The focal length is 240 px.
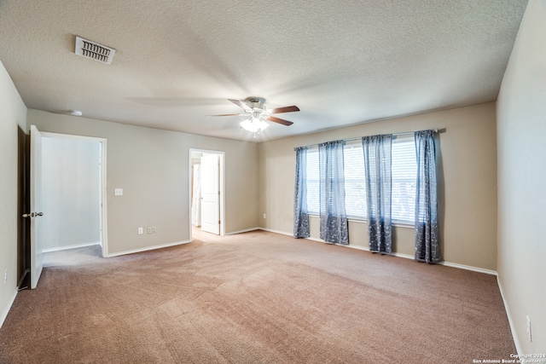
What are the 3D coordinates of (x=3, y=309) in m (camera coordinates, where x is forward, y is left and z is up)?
(2.29, 2.56, -1.21)

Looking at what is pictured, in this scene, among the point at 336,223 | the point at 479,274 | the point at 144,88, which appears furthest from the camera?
the point at 336,223

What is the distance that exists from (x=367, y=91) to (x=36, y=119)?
4811 millimetres

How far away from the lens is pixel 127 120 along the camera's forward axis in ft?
14.0

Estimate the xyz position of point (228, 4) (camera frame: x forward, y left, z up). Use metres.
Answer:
(1.52, 0.28, 1.12)

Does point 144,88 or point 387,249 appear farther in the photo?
point 387,249

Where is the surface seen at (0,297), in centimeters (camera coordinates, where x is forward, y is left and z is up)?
(221, 250, -106)

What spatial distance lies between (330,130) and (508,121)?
3.06 m

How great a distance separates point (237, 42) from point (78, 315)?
296cm

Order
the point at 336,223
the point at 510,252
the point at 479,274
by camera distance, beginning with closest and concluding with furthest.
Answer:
the point at 510,252, the point at 479,274, the point at 336,223

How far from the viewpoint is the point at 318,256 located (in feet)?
14.0

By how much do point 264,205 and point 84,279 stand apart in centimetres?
415

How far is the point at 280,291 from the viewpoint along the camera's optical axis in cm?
289

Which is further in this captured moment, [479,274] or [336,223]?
[336,223]

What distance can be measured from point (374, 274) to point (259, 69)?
3.09 meters

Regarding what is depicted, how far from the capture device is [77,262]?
4.00 meters

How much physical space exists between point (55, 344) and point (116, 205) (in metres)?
2.84

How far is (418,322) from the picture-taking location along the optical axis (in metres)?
2.24

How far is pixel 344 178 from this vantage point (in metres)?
4.92

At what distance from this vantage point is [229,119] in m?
4.25

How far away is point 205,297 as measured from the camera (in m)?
2.72

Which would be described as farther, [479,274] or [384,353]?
[479,274]

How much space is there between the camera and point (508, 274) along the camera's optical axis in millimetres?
2389
